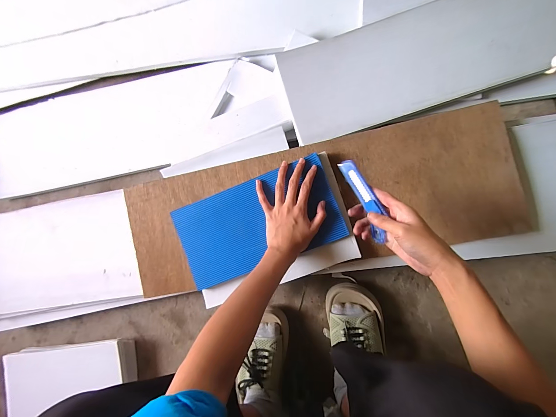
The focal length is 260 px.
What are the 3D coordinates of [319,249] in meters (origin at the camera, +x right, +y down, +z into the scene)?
(0.072, 0.072, 0.458)

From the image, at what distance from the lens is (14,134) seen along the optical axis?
64.7cm

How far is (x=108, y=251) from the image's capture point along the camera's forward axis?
1.781 feet

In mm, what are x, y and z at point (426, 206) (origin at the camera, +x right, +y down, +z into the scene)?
(255, -3, 450)

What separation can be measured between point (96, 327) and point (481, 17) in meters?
1.030

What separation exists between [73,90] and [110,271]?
0.472 meters

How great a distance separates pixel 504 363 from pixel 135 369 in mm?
667

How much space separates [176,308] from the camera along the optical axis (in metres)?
0.589

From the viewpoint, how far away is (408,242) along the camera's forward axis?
0.312 metres

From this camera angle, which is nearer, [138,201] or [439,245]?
[439,245]

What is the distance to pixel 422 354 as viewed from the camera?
1.705 feet

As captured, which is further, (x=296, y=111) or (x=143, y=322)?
(x=143, y=322)

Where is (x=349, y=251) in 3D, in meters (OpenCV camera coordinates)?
(0.123, 0.074, 0.450)

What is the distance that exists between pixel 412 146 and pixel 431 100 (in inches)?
4.49

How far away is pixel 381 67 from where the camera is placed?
19.60 inches

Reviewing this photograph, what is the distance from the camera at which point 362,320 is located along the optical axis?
49.0 centimetres

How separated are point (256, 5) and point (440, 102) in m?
0.436

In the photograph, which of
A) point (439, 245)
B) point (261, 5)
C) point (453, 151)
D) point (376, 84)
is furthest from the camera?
point (261, 5)

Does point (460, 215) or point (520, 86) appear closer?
point (460, 215)

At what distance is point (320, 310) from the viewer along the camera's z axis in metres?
0.549

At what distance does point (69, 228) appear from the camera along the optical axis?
553 mm

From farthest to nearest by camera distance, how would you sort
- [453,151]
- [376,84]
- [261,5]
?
[261,5] > [376,84] > [453,151]

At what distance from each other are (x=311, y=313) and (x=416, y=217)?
0.327 metres
